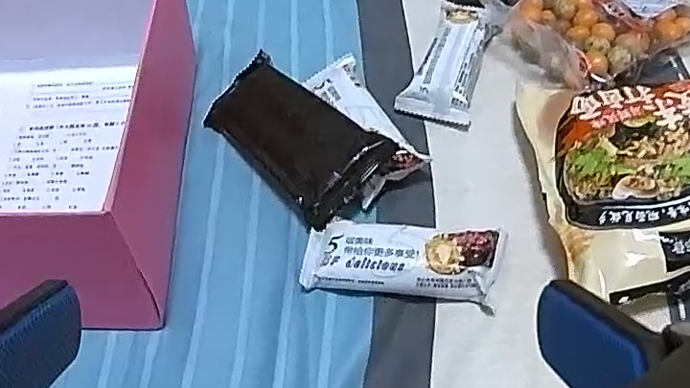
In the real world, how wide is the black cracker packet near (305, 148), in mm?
55 mm.
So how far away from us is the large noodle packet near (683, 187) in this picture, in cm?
32.4 cm.
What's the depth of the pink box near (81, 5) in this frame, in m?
0.450 m.
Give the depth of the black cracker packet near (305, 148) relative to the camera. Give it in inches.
15.8 in.
